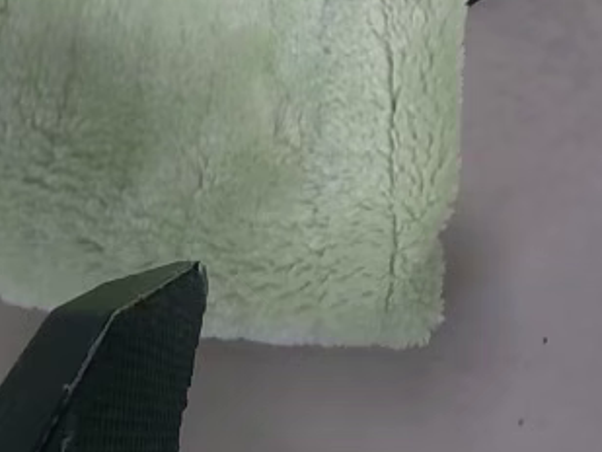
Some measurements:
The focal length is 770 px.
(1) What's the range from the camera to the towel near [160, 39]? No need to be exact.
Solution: 14 cm
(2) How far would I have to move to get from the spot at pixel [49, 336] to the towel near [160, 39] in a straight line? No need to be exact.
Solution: 8 cm
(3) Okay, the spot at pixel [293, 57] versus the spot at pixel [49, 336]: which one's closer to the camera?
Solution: the spot at pixel [49, 336]
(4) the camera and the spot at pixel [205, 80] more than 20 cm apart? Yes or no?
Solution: no
